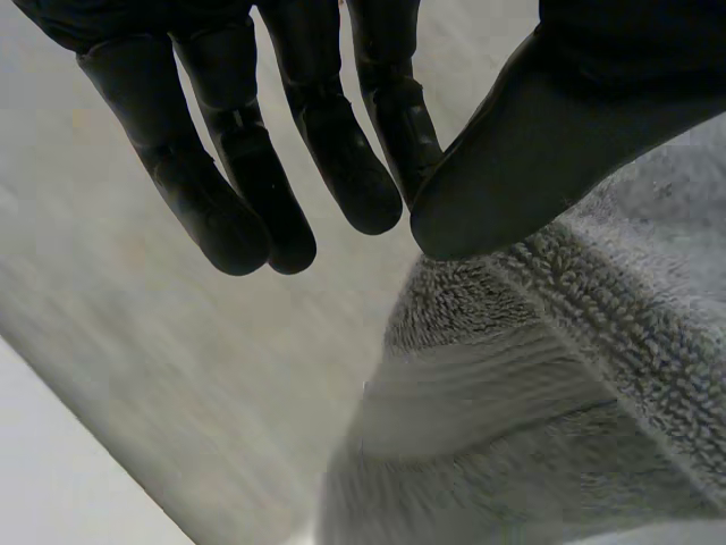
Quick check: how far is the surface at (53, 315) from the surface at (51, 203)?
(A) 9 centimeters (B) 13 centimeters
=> B
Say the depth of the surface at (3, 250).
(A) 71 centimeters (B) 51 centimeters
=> B
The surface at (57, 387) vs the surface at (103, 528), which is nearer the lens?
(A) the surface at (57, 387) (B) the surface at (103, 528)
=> B
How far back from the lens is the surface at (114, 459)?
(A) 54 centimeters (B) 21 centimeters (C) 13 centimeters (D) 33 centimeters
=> A
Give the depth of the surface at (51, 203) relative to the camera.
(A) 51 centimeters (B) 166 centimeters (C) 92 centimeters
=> A
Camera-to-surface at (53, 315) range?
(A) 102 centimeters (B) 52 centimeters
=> B
